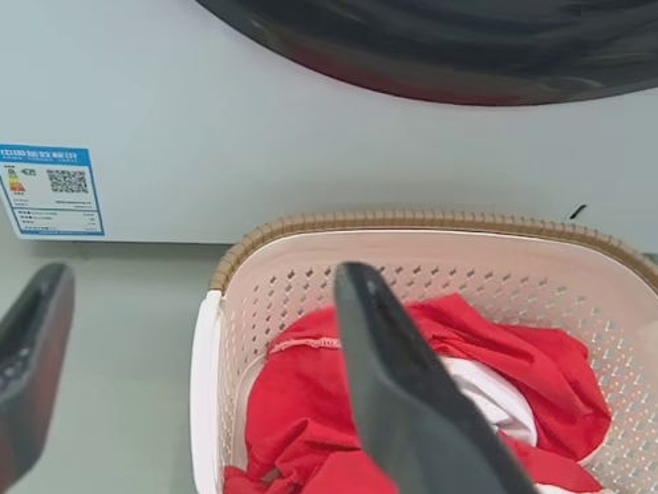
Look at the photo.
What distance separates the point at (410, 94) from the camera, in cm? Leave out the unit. 38.0
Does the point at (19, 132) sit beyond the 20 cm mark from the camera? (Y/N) Y
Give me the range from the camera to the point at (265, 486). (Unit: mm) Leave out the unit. 402
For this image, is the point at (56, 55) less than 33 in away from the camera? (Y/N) Y
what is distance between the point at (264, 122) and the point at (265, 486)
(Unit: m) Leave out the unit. 0.231
